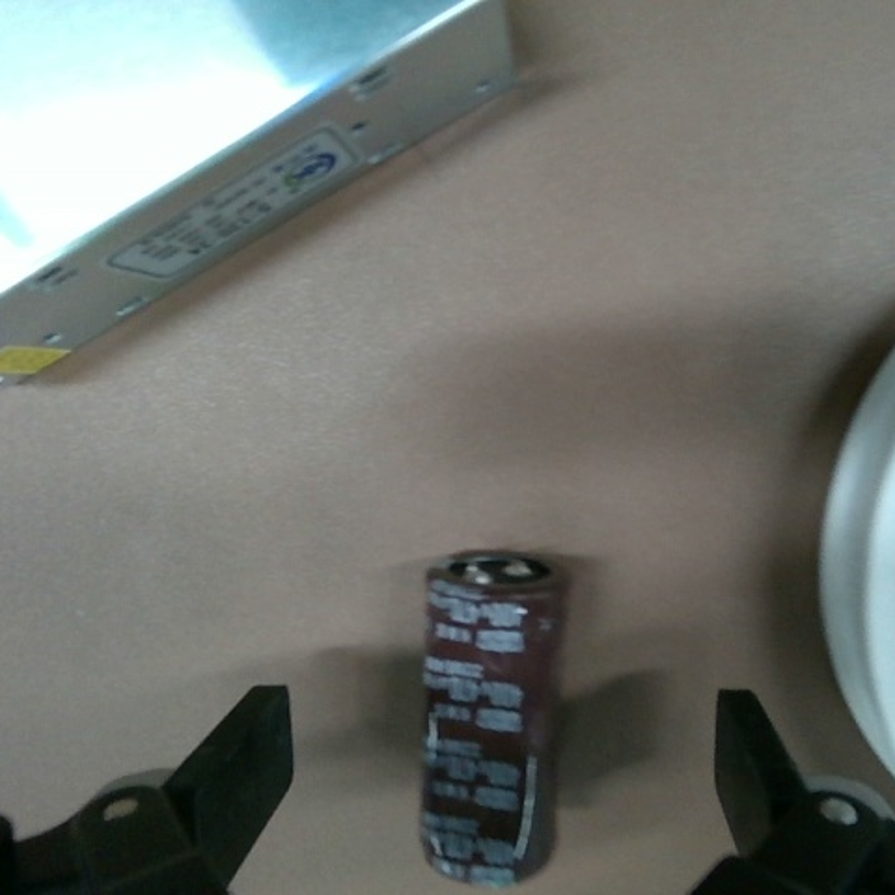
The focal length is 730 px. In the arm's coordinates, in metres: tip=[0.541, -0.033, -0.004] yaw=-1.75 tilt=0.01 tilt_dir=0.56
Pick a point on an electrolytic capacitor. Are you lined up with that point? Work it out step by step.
Electrolytic capacitor: at (493, 720)
Going straight down, the gripper lands at: (503, 728)
Offset right in the picture ≈ 0.000 m
Offset up in the picture ≈ 0.013 m
Picture right, in the arm's axes = (cos(yaw), sin(yaw)) = (cos(-1.75), sin(-1.75)) = (-0.178, -0.984)
Picture up, in the arm's axes = (-sin(yaw), cos(yaw)) = (0.984, -0.178)
Move = offset right · picture right + offset up · picture up = 0.000 · (-0.178, -0.984) + 0.013 · (0.984, -0.178) = (0.013, -0.002) m
Goal = tip + move = (0.541, -0.033) + (0.013, -0.002) = (0.554, -0.035) m
Distance to move = √(0.013² + (-0.002)²) = 0.013 m
Lined up (within 0.02 m)? 0.013 < 0.02, so yes
